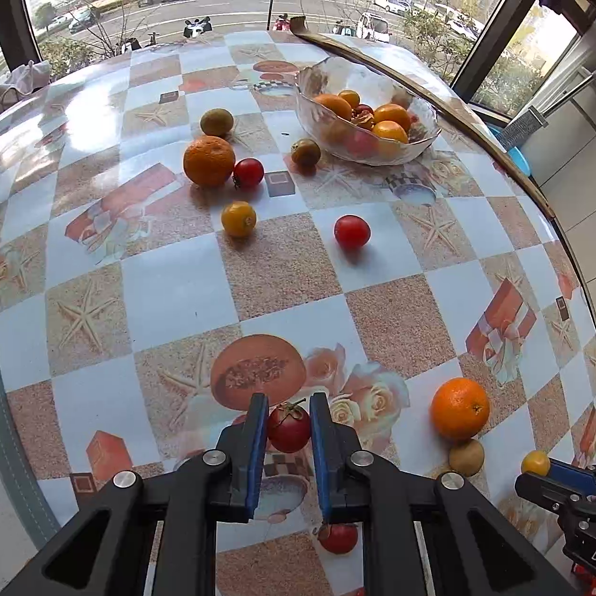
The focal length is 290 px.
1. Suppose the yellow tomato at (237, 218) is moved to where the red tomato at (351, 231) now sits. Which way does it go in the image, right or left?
right
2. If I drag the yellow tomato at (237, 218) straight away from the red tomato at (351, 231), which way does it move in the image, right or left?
left
